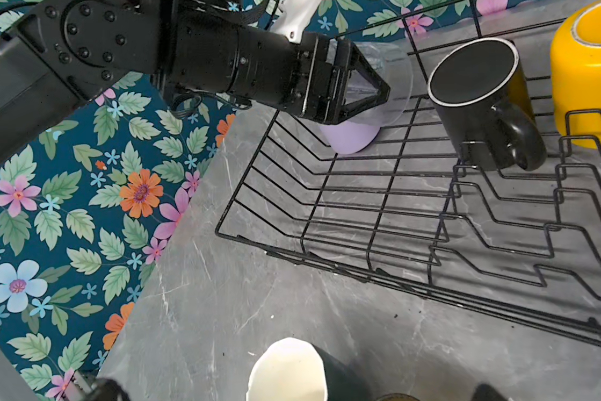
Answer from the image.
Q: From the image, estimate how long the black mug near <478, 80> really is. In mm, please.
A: 120 mm
